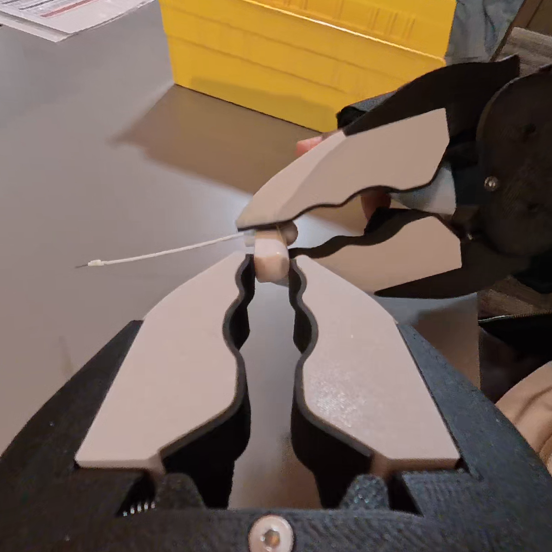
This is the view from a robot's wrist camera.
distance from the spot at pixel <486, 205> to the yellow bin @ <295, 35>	27.6 centimeters
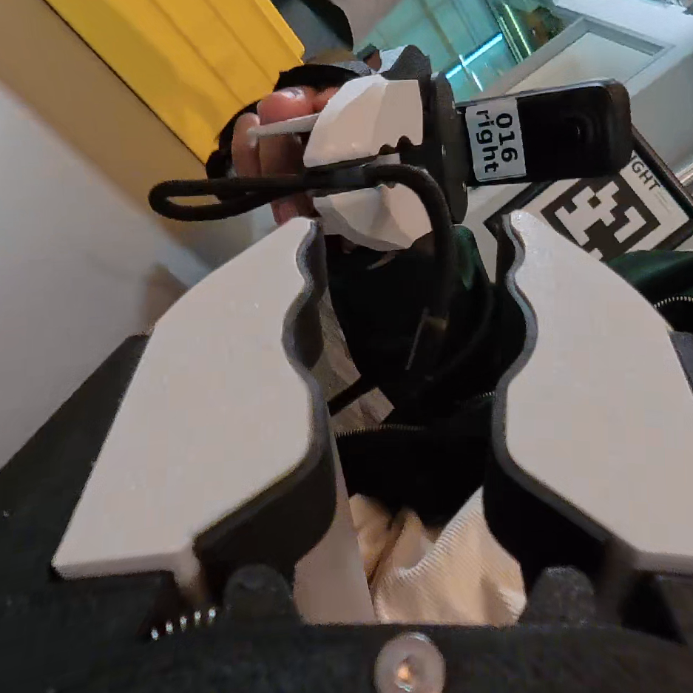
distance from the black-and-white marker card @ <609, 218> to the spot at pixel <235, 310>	102.5 centimeters
